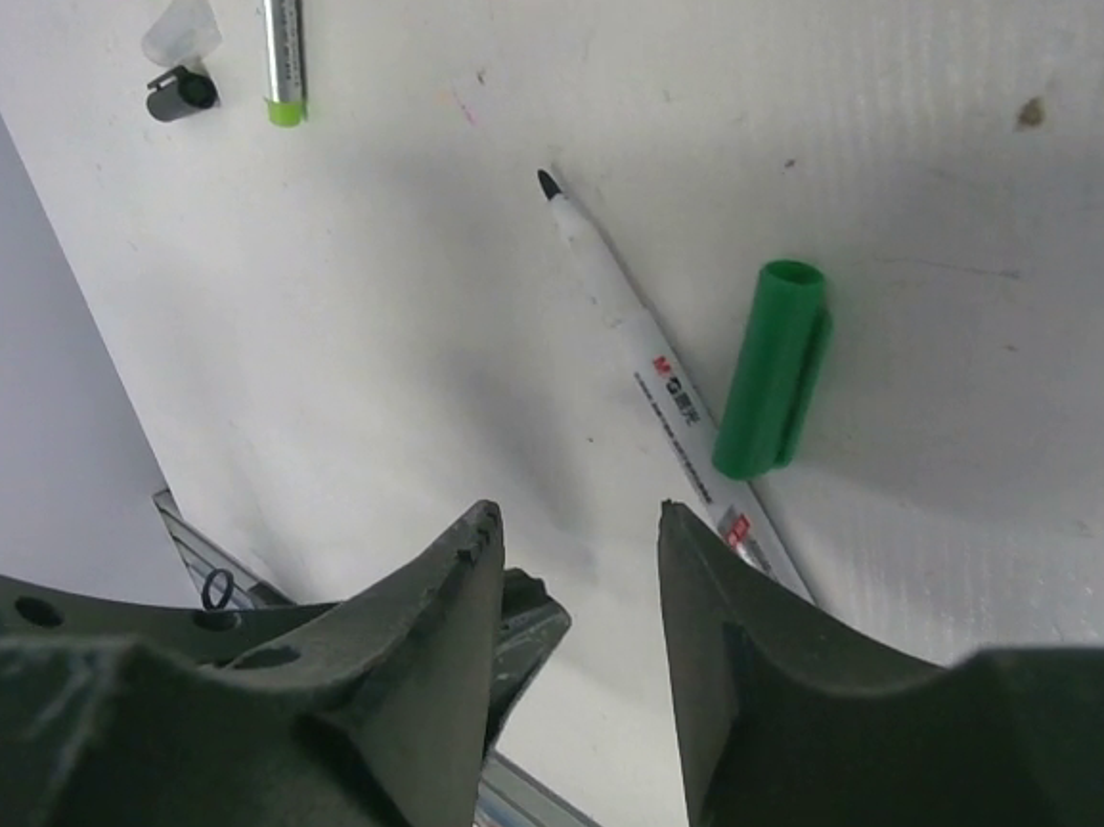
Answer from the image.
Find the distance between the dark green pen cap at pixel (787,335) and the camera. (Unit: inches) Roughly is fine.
5 in
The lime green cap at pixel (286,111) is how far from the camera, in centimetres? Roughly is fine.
21 cm
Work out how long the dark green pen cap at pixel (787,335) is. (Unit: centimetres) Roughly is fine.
4 cm
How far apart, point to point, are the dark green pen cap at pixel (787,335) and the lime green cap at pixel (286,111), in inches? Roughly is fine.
7 in
